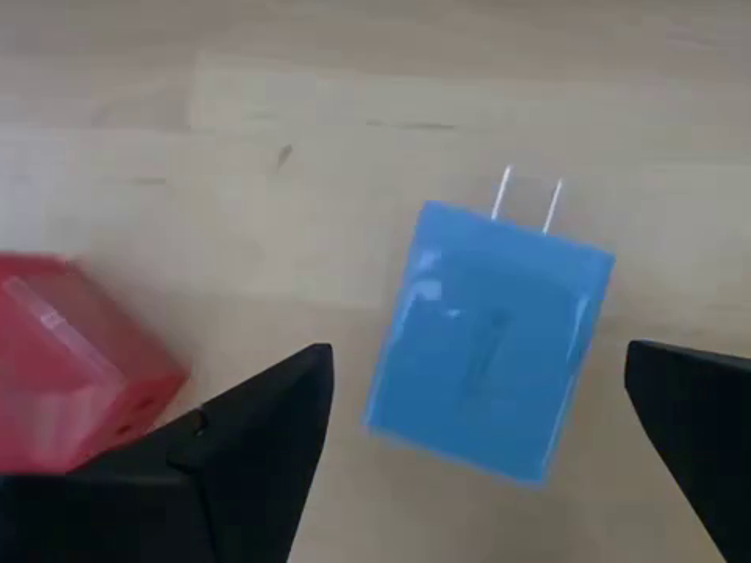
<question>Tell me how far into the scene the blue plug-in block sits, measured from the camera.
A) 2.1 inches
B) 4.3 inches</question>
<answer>B</answer>
